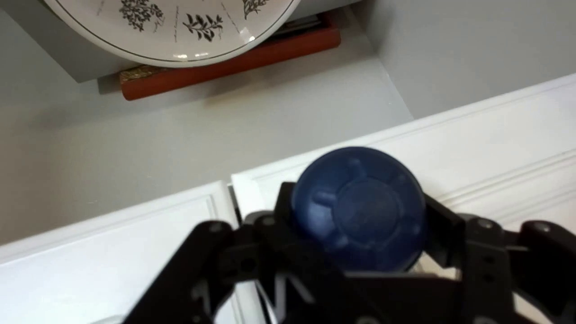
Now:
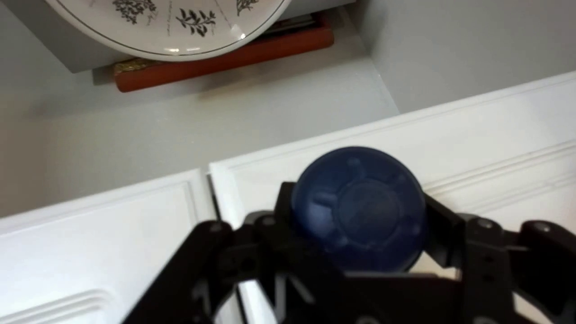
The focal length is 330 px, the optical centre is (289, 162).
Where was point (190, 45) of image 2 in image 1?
[198, 51]
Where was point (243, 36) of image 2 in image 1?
[251, 39]
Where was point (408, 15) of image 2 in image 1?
[418, 13]
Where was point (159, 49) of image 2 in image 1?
[165, 55]
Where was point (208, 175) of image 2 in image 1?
[230, 187]
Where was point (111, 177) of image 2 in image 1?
[120, 187]
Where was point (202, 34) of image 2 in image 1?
[209, 39]
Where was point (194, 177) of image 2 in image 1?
[216, 190]
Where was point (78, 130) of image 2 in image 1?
[85, 140]
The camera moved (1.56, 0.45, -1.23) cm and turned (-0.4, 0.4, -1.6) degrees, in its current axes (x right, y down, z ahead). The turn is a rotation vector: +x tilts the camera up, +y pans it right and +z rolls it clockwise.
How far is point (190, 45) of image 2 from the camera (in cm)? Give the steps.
Match in image 1: (198, 51)
Lens distortion: small
Corrected for the turn = (198, 51) rotated by (0.4, -0.4, 1.6) degrees = (198, 46)
Parallax in x = 198 − 190 = 8 px, too small to triangulate
Depth ≈ 54.0 cm
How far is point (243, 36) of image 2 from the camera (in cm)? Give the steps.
Match in image 1: (251, 39)
Lens distortion: small
Corrected for the turn = (251, 39) rotated by (0.4, -0.4, 1.6) degrees = (252, 35)
Parallax in x = 252 − 243 = 9 px, too small to triangulate
Depth ≈ 54.7 cm
